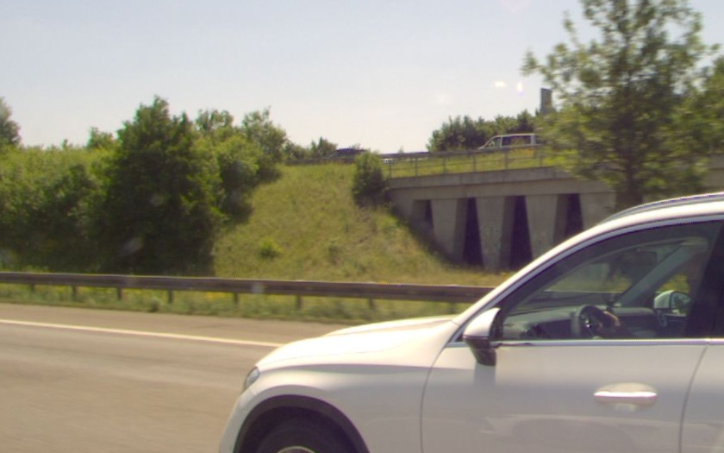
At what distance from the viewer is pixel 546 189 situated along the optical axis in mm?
38974

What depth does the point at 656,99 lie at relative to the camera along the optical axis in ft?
61.7

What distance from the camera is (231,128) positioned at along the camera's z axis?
51698 mm

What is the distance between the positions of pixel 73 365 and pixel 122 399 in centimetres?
315

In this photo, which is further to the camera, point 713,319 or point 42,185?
point 42,185

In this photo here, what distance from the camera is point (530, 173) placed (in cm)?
3949

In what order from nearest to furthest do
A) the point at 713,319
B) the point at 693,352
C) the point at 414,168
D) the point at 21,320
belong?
the point at 693,352 → the point at 713,319 → the point at 21,320 → the point at 414,168

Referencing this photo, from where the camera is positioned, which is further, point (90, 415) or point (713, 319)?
point (90, 415)

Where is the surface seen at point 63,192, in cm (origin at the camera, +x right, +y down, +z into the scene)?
(-1273, -141, 4023)

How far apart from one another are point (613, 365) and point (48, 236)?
143ft

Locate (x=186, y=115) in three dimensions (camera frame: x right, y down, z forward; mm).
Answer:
(-7366, -4627, 38861)

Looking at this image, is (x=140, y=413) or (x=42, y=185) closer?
(x=140, y=413)

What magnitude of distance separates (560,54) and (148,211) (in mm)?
21558

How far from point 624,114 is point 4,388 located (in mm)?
14416

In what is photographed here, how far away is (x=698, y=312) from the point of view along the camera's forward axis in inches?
106

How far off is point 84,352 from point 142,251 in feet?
85.3

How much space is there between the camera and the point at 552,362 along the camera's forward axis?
3.02 meters

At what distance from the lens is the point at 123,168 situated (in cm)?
3684

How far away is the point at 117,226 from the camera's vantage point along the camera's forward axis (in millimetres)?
37772

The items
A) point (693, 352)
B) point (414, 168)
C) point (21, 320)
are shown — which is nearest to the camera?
point (693, 352)

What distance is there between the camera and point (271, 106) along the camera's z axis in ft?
165

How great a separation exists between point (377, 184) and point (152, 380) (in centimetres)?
3855

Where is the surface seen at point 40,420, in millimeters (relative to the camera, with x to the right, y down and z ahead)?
(-2717, 1618, 7975)
